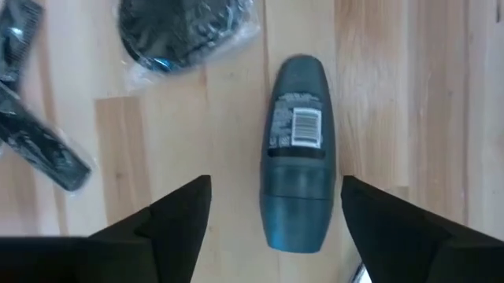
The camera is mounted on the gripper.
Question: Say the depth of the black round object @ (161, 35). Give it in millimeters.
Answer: Approximately 169mm.

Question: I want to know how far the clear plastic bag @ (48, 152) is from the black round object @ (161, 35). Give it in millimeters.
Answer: Approximately 129mm.

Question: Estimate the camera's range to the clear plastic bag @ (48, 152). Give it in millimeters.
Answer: Approximately 196mm.

